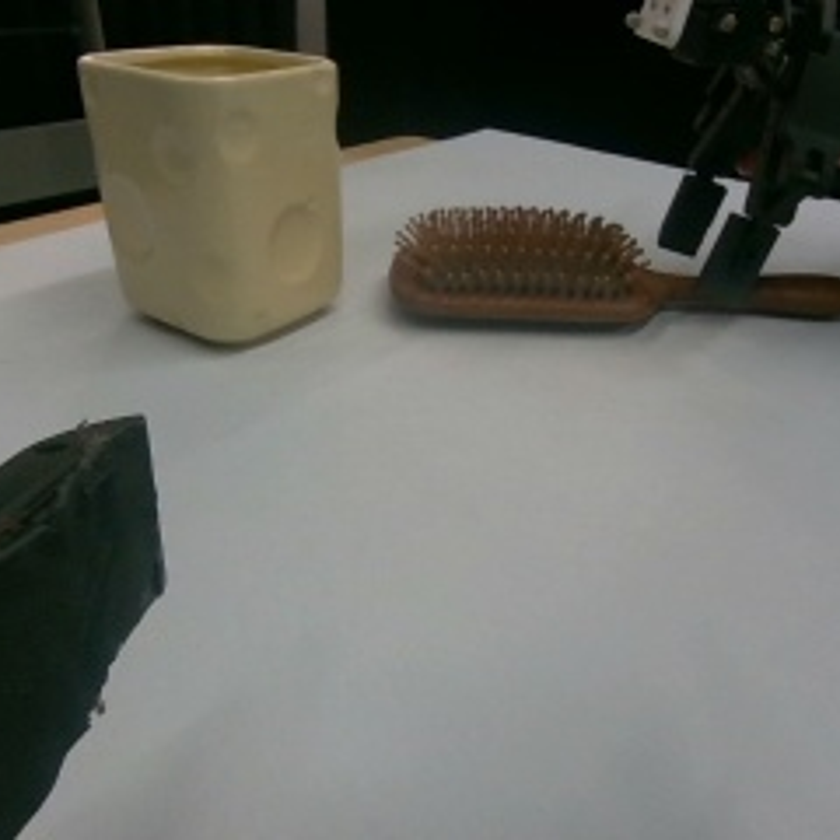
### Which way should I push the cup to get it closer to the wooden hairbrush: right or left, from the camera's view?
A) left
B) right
B) right

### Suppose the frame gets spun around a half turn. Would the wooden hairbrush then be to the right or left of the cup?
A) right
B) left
B) left

